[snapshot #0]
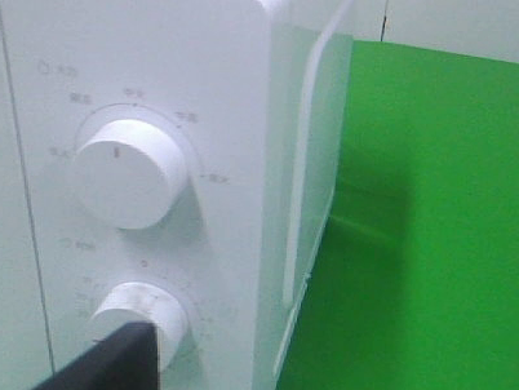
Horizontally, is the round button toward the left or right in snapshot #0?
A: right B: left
B: left
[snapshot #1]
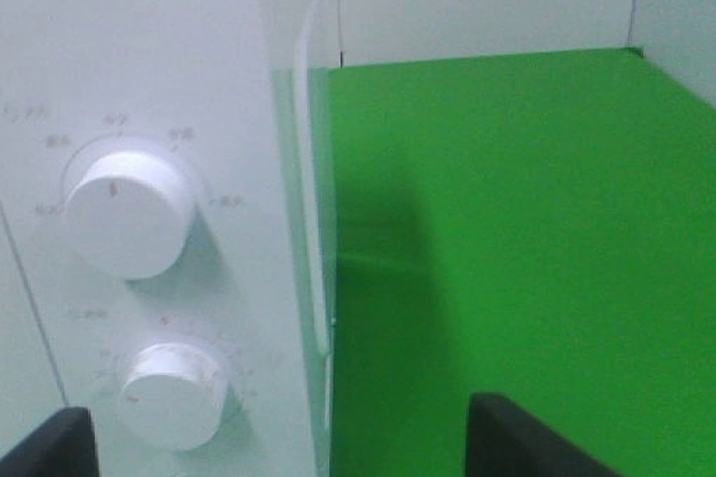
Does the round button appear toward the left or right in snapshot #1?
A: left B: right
A: left
